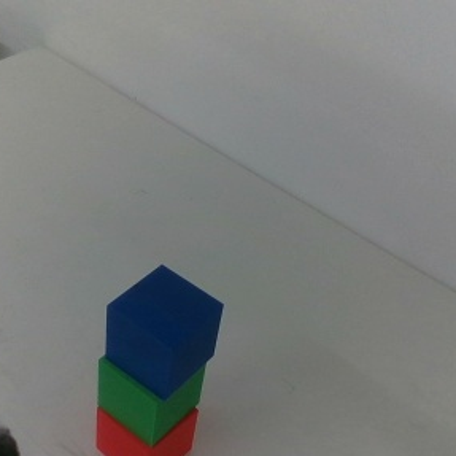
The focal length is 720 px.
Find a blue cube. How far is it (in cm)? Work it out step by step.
Pixel: (164, 315)
Edges: (127, 374), (193, 286)
Span in the image = √((193 − 127)² + (374 − 286)²) = 110 px
Real span ≈ 6.7 cm
Depth = focal length × real span ÷ span in the image = 720 × 6.7 ÷ 110 = 43.9 cm
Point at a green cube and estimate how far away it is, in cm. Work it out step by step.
Pixel: (146, 413)
Edges: (99, 399), (192, 407)
Span in the image = √((192 − 99)² + (407 − 399)²) = 93 px
Real span ≈ 6.2 cm
Depth = focal length × real span ÷ span in the image = 720 × 6.2 ÷ 93 = 48.0 cm
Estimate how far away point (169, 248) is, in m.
0.694
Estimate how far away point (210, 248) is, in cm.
70.2
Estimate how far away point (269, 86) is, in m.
0.725
